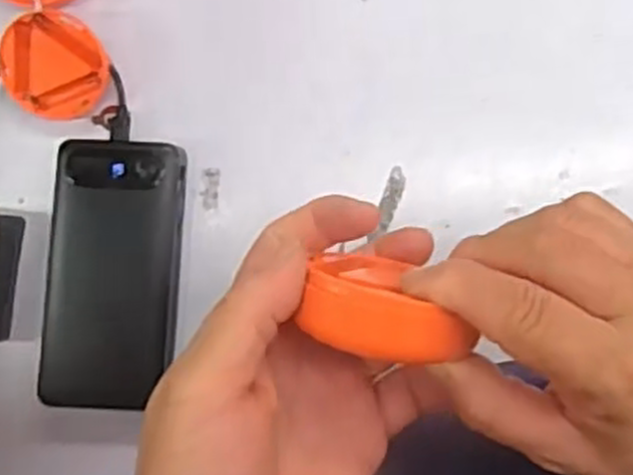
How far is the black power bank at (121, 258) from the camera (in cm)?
47.0
